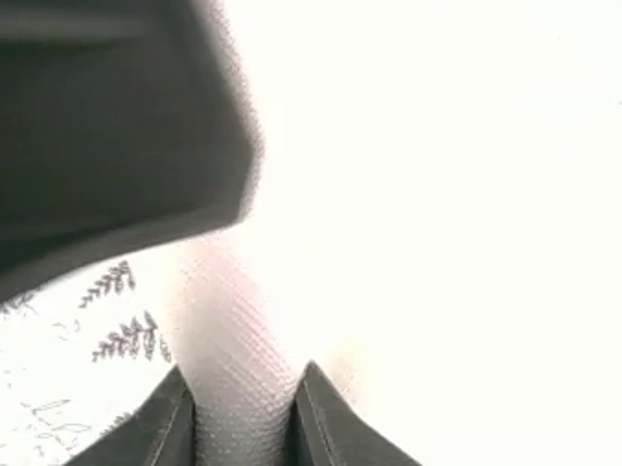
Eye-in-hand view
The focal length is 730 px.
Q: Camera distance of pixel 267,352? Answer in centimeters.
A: 12.7 cm
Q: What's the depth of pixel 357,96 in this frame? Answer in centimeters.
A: 15.0 cm
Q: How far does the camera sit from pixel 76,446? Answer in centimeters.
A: 16.7 cm
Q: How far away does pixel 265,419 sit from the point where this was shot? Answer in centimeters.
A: 12.3 cm
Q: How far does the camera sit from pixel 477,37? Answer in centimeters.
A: 14.6 cm
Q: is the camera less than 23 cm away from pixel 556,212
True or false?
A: True
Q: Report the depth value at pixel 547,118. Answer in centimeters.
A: 14.4 cm
